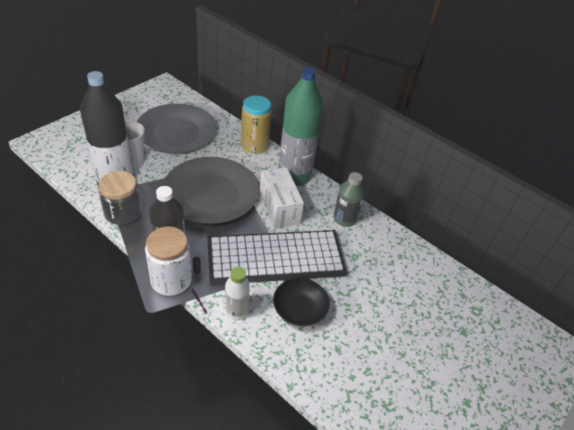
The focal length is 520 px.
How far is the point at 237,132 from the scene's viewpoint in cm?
148.6

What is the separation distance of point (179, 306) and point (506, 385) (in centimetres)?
115.0

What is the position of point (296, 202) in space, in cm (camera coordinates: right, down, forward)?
(2.2, -2.8, 120.6)

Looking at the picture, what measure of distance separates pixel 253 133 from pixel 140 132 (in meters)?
0.285

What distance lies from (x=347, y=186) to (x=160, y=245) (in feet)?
1.459

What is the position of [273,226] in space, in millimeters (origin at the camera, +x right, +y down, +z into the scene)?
(-31, 27, 1244)

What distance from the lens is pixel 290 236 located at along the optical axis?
121.0 cm

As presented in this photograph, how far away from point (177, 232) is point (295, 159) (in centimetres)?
38.5

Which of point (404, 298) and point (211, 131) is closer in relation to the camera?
point (404, 298)

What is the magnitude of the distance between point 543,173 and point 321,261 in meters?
1.837

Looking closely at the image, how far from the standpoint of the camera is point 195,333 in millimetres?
1778

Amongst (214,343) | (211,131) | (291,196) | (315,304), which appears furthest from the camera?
(214,343)

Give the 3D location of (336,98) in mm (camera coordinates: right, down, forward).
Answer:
(135, -314, 1420)

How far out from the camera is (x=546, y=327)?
1125 mm

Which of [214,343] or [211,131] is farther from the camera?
[214,343]

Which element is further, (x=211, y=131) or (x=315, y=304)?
(x=211, y=131)

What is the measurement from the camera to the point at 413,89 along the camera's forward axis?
8.997 ft

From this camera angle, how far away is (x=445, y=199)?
134.2 cm

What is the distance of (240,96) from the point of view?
1.696 m

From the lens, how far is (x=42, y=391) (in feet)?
5.236

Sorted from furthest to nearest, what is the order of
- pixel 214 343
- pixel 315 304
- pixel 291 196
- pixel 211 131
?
pixel 214 343 > pixel 211 131 > pixel 291 196 > pixel 315 304

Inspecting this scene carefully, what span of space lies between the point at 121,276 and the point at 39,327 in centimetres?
31.4

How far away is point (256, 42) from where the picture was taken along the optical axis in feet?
4.981
